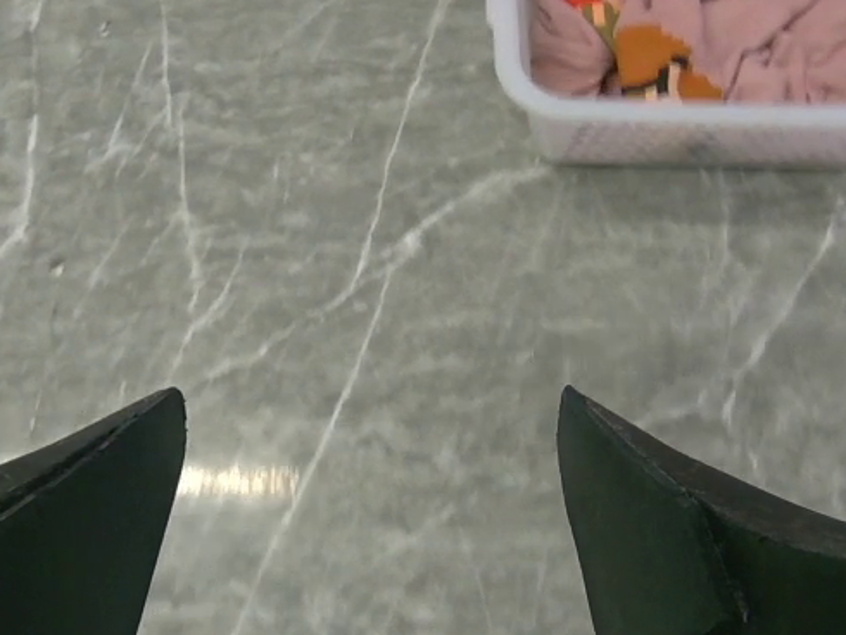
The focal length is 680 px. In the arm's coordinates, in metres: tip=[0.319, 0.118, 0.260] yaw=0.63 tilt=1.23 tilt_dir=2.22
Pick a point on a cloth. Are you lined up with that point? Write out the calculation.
Cloth: at (656, 7)
Spot straight below the gripper: (412, 510)
Offset right in the image ≈ 0.160 m
Offset up in the image ≈ 0.301 m
Image right, in the arm's axes = (cos(yaw), sin(yaw)) = (cos(0.63), sin(0.63)) = (0.808, 0.589)
Image up, in the arm's axes = (-sin(yaw), cos(yaw)) = (-0.589, 0.808)
Move = offset right × image right + offset up × image up = 0.160 × (0.808, 0.589) + 0.301 × (-0.589, 0.808) = (-0.048, 0.337) m
Goal = tip + move = (0.319, 0.118) + (-0.048, 0.337) = (0.271, 0.455) m
Distance to move = √((-0.048)² + 0.337²) = 0.340 m
Lined up (within 0.02 m)? 0.340 ≥ 0.02, so no
